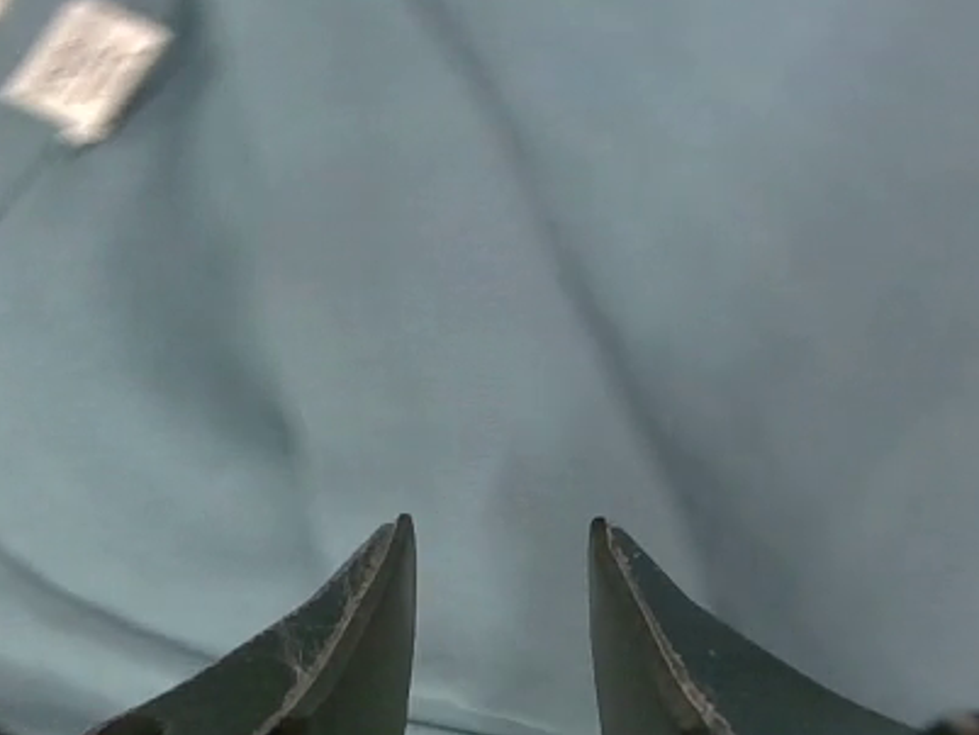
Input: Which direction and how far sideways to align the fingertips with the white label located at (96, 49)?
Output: 8.5 centimeters to the left.
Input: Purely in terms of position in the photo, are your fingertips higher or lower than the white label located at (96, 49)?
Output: Lower.
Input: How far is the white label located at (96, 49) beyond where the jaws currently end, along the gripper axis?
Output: 10.8 centimeters.
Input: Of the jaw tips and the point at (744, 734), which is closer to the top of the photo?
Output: The jaw tips.
